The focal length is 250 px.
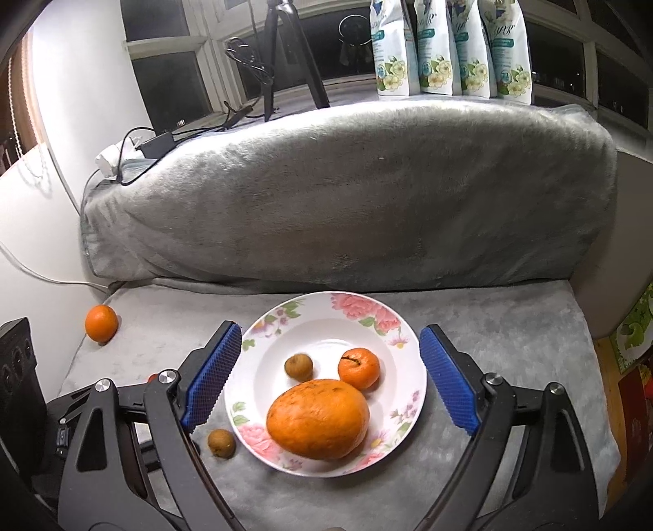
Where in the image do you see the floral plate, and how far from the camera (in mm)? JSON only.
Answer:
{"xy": [402, 327], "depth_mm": 213}

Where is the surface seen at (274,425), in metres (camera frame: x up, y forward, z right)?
(-0.111, 0.137, -0.036)

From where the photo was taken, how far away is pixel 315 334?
24.9 centimetres

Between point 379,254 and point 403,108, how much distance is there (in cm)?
14.0

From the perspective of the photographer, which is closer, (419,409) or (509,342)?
(419,409)

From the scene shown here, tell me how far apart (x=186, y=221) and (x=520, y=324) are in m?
0.382

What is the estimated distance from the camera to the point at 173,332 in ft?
0.986

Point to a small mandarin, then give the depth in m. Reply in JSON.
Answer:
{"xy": [359, 368], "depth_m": 0.190}

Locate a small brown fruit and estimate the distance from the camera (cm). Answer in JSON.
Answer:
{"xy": [299, 367], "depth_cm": 21.4}

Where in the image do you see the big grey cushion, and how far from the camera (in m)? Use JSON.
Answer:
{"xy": [347, 196], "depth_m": 0.210}

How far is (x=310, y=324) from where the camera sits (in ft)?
0.830

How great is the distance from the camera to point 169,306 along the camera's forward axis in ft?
1.122

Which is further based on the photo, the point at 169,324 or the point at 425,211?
the point at 169,324

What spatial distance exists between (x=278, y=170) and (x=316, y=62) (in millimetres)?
856

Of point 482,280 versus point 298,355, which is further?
point 482,280

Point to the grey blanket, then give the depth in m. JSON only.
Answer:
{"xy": [510, 347], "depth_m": 0.189}

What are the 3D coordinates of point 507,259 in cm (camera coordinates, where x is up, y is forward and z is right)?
(-0.2, 21.9, 19.1)

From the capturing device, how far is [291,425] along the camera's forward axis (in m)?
0.132

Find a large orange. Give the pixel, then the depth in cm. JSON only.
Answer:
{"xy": [318, 419], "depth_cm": 13.3}

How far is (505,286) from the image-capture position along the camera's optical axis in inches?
9.48

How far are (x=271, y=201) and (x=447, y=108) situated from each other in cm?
17.3

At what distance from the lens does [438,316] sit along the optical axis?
24.1cm

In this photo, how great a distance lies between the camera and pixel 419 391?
16.6cm
